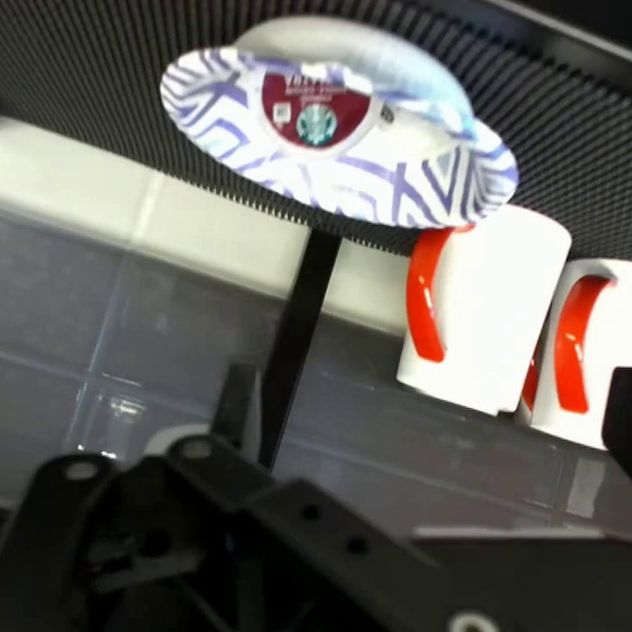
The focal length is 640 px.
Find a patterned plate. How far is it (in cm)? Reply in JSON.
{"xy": [371, 152], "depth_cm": 31.4}
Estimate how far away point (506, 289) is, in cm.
35.4
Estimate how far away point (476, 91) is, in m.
0.25
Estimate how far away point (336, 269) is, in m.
0.52
